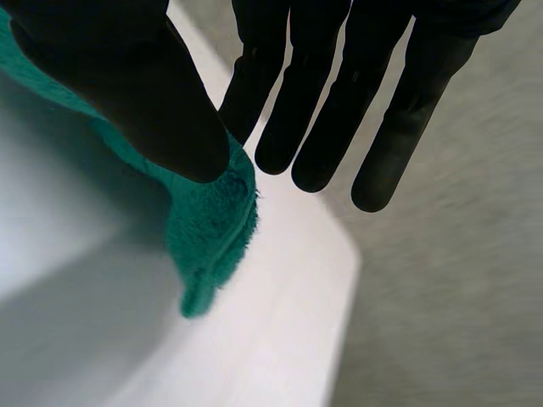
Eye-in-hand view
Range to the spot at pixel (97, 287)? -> 0.268m.
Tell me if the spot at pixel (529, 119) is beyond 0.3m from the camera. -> Yep.
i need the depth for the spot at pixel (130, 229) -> 0.319m.
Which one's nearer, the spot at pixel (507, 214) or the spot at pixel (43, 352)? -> The spot at pixel (43, 352).
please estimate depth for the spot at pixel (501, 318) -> 0.684m.
